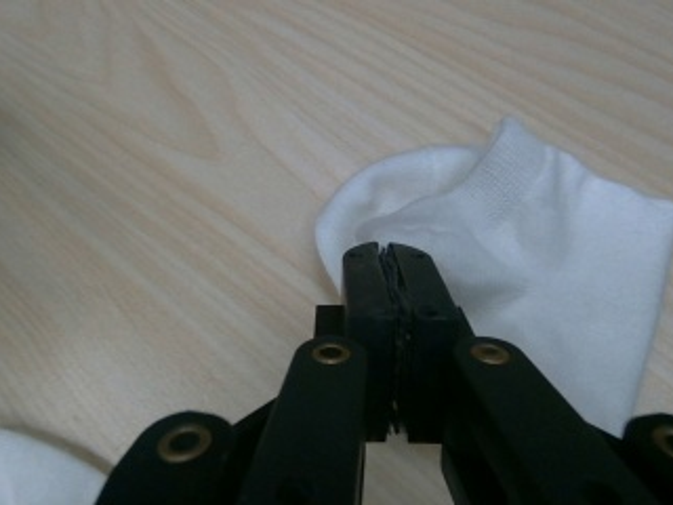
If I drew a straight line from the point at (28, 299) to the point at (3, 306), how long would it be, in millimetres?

8mm

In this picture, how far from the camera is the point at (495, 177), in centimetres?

13.2cm

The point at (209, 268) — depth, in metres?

0.146m

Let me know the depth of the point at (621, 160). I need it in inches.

6.0in

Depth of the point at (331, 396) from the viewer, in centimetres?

6.1cm

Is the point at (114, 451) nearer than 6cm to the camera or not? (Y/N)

N

